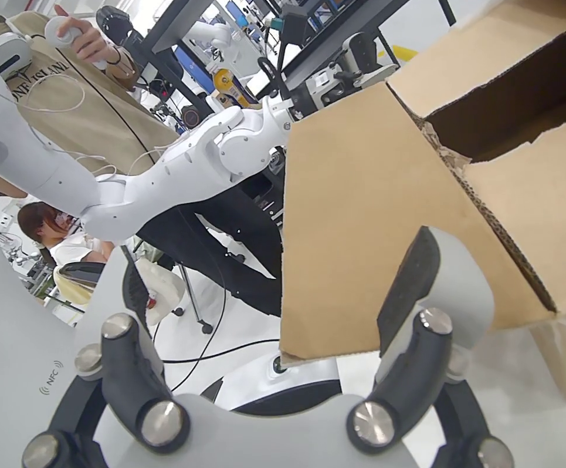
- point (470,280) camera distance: 7.9 cm
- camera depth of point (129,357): 7.2 cm
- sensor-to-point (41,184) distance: 43.2 cm
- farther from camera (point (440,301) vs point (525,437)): point (525,437)
